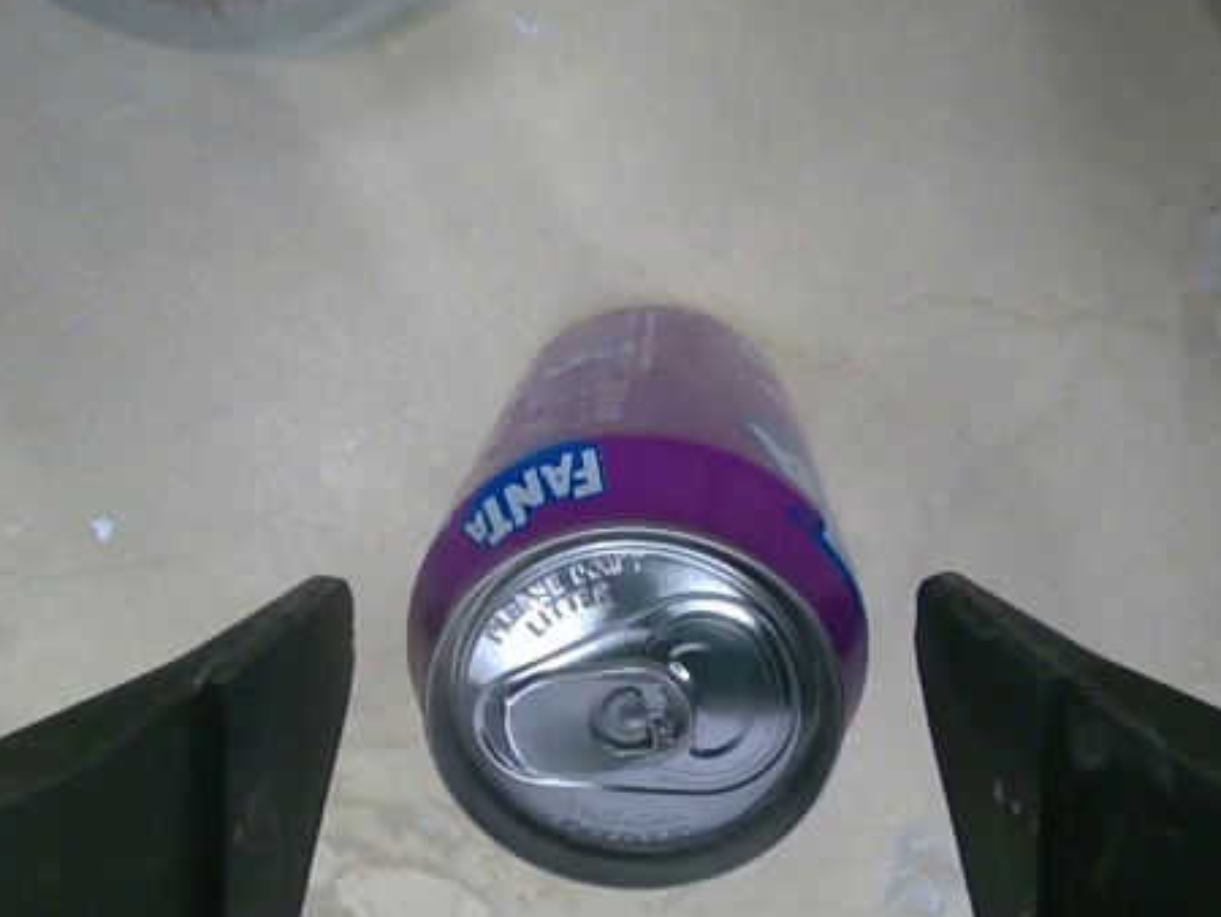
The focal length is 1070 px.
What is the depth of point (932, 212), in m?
0.227
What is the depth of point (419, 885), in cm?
29.1
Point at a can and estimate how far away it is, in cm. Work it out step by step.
Pixel: (638, 609)
Opposite edges: (415, 683), (833, 531)
Apparent size = √((833 - 415)² + (683 - 531)²) = 445 px
Real size ≈ 5.9 cm
Depth = focal length × real size / apparent size = 1070 × 5.9 / 445 = 14.2 cm
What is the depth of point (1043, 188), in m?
0.225
